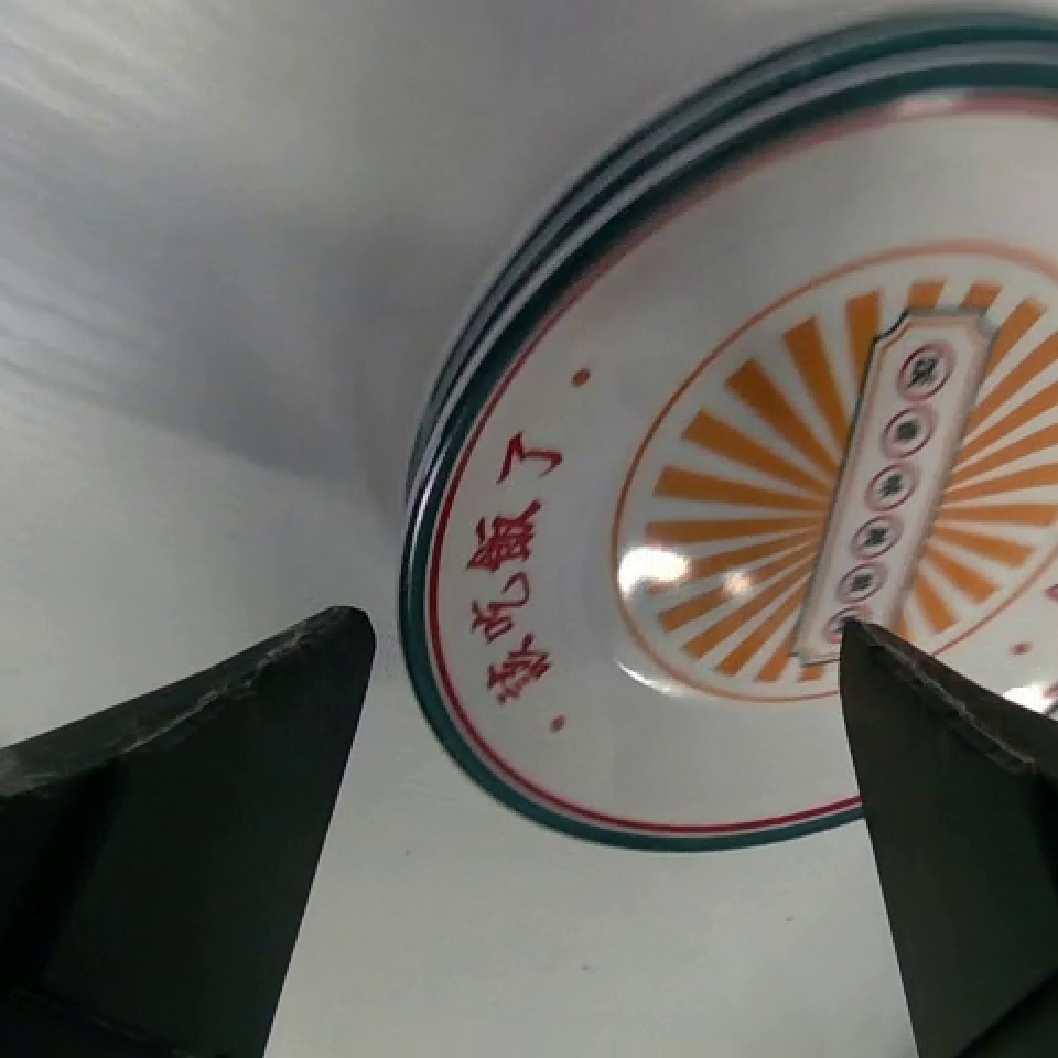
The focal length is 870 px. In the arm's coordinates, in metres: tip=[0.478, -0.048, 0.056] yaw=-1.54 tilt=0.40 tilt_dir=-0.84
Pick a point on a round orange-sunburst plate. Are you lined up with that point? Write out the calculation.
Round orange-sunburst plate: pixel (911, 362)
Where the gripper would land: (576, 576)
Gap right in the image: about 0.062 m
Gap up in the image: about 0.035 m
Image right, in the arm's axes = (cos(yaw), sin(yaw)) = (cos(-1.54), sin(-1.54)) = (0.031, -1.000)
Image up, in the arm's axes = (-sin(yaw), cos(yaw)) = (1.000, 0.031)
Move = gap right * image right + gap up * image up = 0.062 * (0.031, -1.000) + 0.035 * (1.000, 0.031) = (0.037, -0.061) m
Target = tip + move = (0.478, -0.048) + (0.037, -0.061) = (0.515, -0.109) m
Length of the move = sqrt(0.037^2 + (-0.061)^2) = 0.071 m
Lined up (within 0.02 m)? 0.071 >= 0.02, so no
